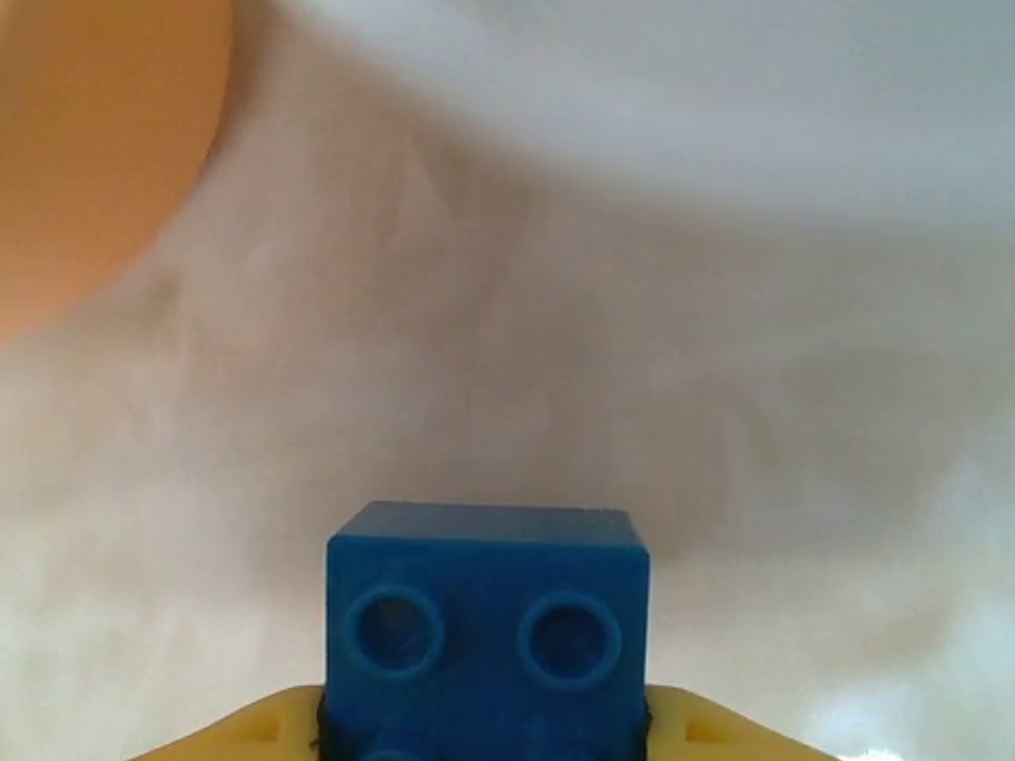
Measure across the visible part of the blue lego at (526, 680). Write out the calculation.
Physical size: about 3.0 cm
Endpoints: (327, 673), (641, 685)
Apparent size = sqrt((641 - 327)^2 + (685 - 673)^2) = 314 px
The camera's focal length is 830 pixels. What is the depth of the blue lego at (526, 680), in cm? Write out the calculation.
Distance = focal length * physical size / apparent size = 830 * 3.0 / 314 = 7.9 cm
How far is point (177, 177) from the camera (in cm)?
11.2
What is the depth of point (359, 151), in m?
0.12
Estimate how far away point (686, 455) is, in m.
0.12
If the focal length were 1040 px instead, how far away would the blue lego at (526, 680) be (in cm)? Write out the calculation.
Distance = focal length * physical size / apparent size = 1040 * 3.0 / 314 = 9.9 cm
